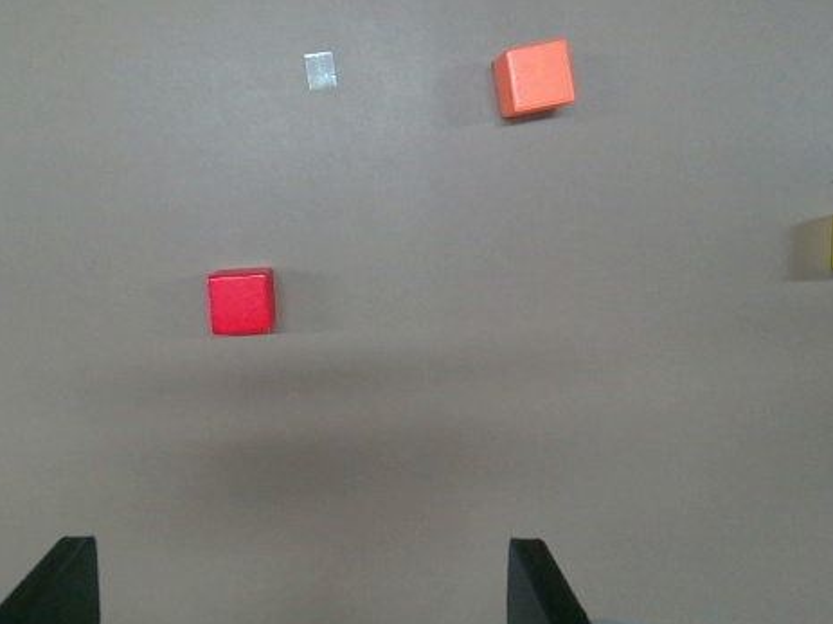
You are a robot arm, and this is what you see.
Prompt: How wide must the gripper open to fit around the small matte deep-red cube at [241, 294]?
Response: Close to 5.3 centimeters.

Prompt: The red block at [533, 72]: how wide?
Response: Just about 5.9 centimeters.

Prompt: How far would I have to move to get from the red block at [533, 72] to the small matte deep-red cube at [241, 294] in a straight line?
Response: They're about 29.2 centimeters apart.

